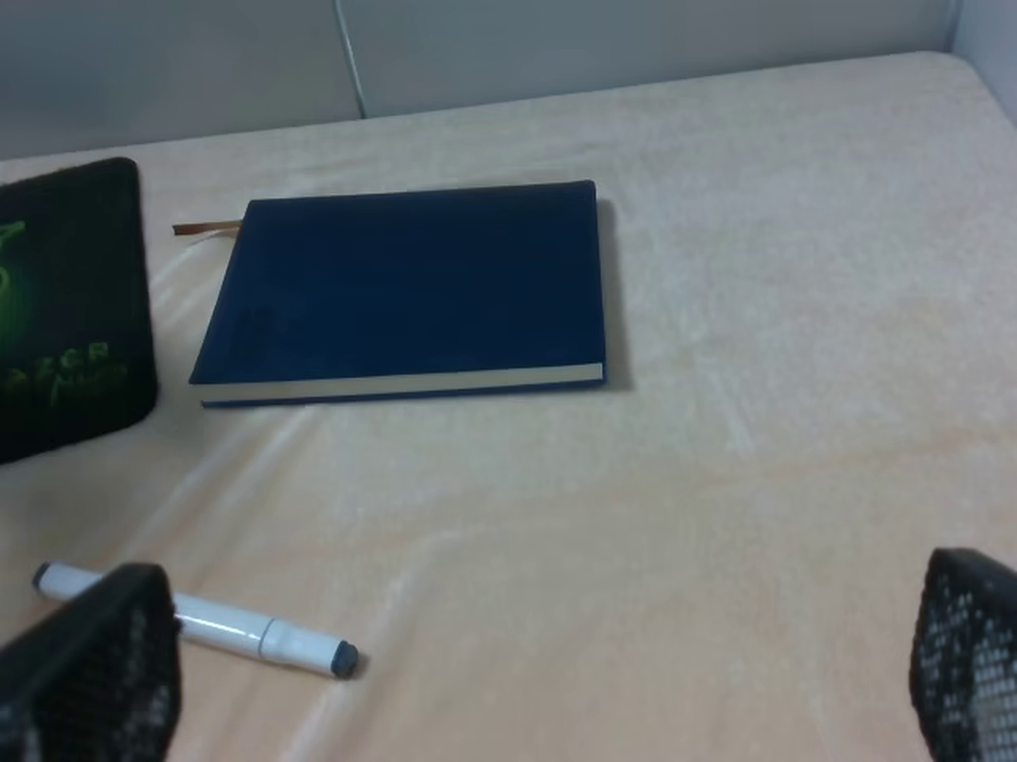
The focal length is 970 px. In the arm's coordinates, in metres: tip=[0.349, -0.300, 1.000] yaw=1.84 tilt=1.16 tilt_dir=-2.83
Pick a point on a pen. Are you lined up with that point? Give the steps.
Pen: at (259, 635)
Spot straight below the gripper: below the image
Gap right in the image ≈ -0.119 m
Gap up in the image ≈ 0.136 m
Image right, in the arm's axes = (cos(yaw), sin(yaw)) = (cos(1.84), sin(1.84)) = (-0.266, 0.964)
Image up, in the arm's axes = (-sin(yaw), cos(yaw)) = (-0.964, -0.266)
Move = gap right * image right + gap up * image up = -0.119 * (-0.266, 0.964) + 0.136 * (-0.964, -0.266) = (-0.099, -0.151) m
New position = tip + move = (0.349, -0.300) + (-0.099, -0.151) = (0.250, -0.451) m
Distance to move = sqrt((-0.099)^2 + (-0.151)^2) = 0.181 m
Lined up (within 0.02 m)? 0.181 >= 0.02, so no
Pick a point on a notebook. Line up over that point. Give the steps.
Notebook: at (429, 292)
Spot straight below the gripper: below the image
Gap right in the image ≈ -0.057 m
Gap up in the image ≈ 0.333 m
Image right, in the arm's axes = (cos(yaw), sin(yaw)) = (cos(1.84), sin(1.84)) = (-0.266, 0.964)
Image up, in the arm's axes = (-sin(yaw), cos(yaw)) = (-0.964, -0.266)
Move = gap right * image right + gap up * image up = -0.057 * (-0.266, 0.964) + 0.333 * (-0.964, -0.266) = (-0.306, -0.144) m
New position = tip + move = (0.349, -0.300) + (-0.306, -0.144) = (0.043, -0.444) m
Distance to move = sqrt((-0.306)^2 + (-0.144)^2) = 0.338 m
Lined up to begin with (within 0.02 m)? 0.338 >= 0.02, so no
